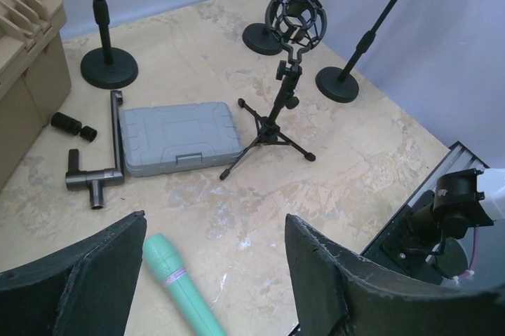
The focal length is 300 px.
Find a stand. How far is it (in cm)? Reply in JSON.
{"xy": [108, 64], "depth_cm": 59.6}
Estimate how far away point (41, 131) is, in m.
0.51
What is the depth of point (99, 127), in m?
0.54
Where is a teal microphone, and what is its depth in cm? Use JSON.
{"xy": [162, 258], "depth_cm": 40.7}
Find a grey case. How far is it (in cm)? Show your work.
Location: (180, 138)
Opposite edges: (123, 144), (236, 129)
Apparent size = √((236 - 123)² + (144 - 129)²) = 114 px
Actual size ≈ 19.3 cm
Depth = focal length · actual size / apparent size = 300 · 19.3 / 114 = 50.8 cm
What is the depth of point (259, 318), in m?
0.44
